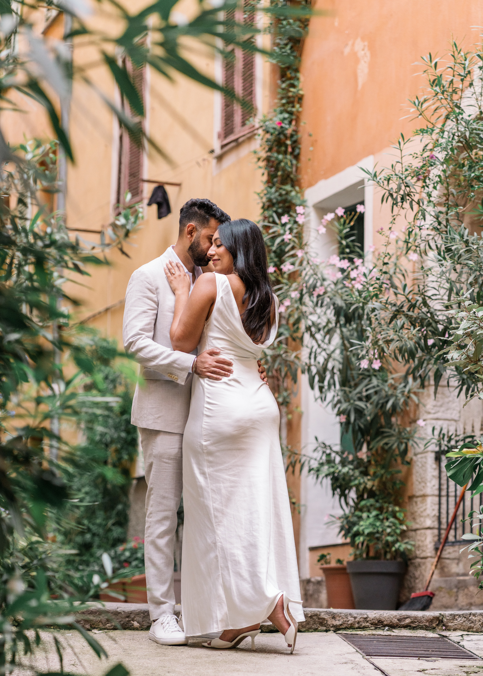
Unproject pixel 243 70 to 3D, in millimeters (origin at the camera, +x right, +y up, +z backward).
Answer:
(17, 2644, -8594)

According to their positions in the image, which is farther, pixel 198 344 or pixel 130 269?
pixel 130 269

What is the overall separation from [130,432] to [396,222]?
5.07 metres

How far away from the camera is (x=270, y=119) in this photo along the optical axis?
317 inches

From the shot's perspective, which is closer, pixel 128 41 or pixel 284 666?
pixel 128 41

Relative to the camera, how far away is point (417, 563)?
590 centimetres

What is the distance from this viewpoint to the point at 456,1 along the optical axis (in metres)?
6.10

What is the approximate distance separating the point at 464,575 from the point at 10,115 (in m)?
10.9

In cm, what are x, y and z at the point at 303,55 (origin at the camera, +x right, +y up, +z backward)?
(58, 263, -809)

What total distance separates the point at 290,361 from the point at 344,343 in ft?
3.27

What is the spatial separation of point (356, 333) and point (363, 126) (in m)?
2.03

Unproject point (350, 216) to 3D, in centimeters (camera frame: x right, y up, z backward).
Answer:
(97, 108, -775)

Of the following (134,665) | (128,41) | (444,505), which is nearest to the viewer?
(128,41)

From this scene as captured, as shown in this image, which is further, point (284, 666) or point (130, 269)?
point (130, 269)

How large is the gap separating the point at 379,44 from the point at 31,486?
650 cm

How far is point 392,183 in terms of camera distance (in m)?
6.17

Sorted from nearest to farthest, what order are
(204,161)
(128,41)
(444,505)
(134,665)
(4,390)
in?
(128,41) → (4,390) → (134,665) → (444,505) → (204,161)

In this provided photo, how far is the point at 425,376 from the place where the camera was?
18.2 ft

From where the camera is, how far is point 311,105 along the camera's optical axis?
7961 mm

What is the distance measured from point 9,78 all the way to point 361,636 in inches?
134

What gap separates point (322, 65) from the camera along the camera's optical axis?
7.80 m

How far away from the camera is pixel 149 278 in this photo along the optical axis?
13.2ft

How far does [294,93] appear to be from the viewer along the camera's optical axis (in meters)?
8.07
